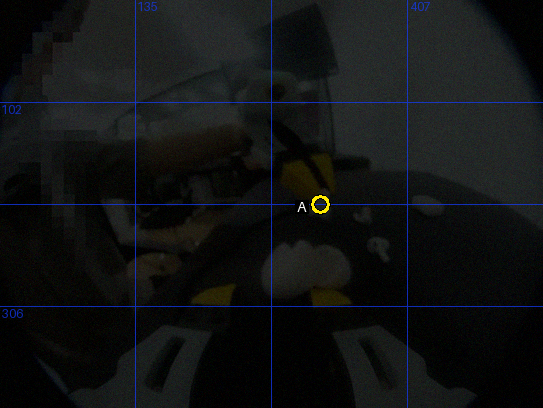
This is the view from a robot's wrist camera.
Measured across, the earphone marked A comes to two centimetres.
